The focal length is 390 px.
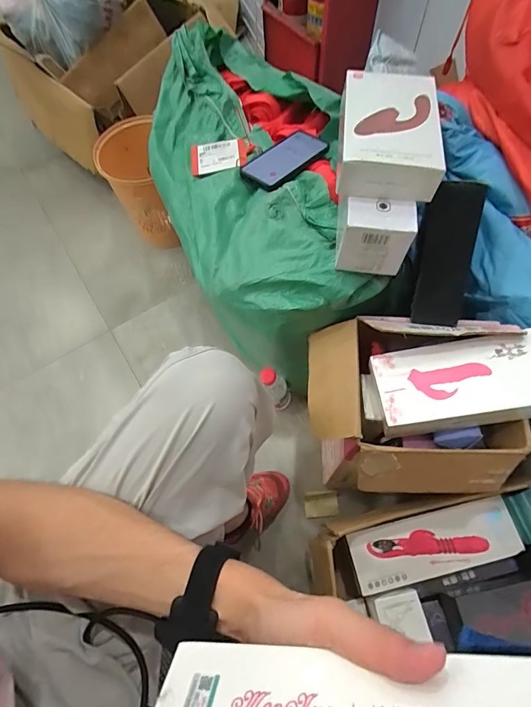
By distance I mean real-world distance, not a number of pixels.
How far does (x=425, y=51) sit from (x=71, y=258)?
1.211m

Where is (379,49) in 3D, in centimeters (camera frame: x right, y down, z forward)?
(21.9, -58.7, 74.8)

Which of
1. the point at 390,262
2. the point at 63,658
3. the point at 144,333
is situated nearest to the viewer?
the point at 63,658

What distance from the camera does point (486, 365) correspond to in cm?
55.6

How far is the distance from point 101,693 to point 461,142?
0.819 meters

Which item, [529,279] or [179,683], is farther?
[529,279]

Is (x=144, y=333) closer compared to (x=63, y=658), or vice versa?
(x=63, y=658)

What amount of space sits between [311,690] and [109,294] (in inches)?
47.86

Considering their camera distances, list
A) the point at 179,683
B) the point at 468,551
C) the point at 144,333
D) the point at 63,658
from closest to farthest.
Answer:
the point at 179,683 < the point at 63,658 < the point at 468,551 < the point at 144,333

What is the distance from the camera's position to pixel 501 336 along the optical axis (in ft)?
1.840

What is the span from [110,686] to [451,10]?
4.643 feet

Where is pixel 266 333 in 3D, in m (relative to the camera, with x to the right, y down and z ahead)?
(0.002, -0.036, 0.683)

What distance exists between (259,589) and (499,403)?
1.374 ft

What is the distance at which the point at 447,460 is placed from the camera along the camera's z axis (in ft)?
1.778

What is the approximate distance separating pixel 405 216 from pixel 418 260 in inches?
5.47

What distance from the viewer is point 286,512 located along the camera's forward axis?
864 millimetres

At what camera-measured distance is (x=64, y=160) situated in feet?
4.535

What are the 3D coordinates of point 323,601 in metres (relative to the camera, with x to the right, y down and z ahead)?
(0.036, 0.152, 0.237)

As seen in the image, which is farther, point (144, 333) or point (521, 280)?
point (144, 333)

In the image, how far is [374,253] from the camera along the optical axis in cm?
53.1

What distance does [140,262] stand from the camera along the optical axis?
1.199 m

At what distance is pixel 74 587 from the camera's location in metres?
0.302

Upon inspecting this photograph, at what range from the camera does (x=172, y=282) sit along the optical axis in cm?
113.5
